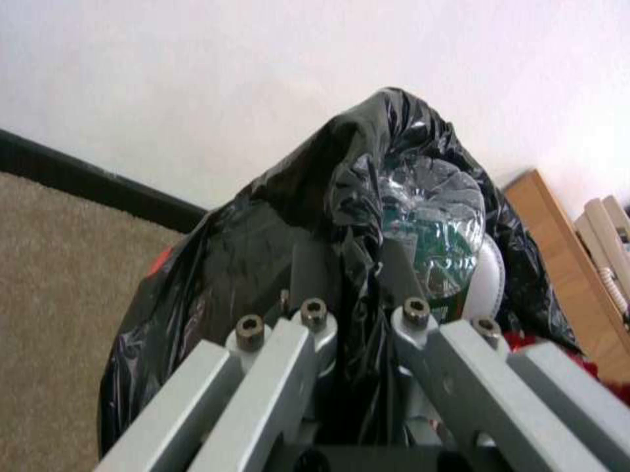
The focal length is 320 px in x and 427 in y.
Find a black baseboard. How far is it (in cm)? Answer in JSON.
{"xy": [25, 158], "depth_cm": 40.5}
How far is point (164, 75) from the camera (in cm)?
36.7
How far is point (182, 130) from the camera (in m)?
0.424
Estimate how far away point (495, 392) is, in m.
0.066
